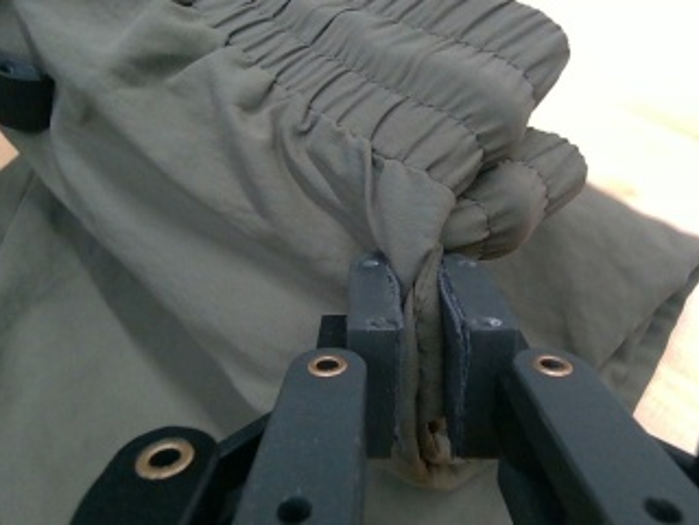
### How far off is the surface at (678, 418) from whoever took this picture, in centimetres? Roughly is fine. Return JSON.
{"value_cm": 15}

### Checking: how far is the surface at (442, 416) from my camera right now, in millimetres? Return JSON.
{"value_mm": 87}

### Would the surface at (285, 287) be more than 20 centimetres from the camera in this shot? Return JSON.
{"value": false}

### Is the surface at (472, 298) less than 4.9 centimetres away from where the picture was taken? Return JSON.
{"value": false}

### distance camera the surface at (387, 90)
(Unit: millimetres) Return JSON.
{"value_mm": 98}

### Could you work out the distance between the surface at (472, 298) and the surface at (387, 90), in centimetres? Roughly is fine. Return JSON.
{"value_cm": 5}

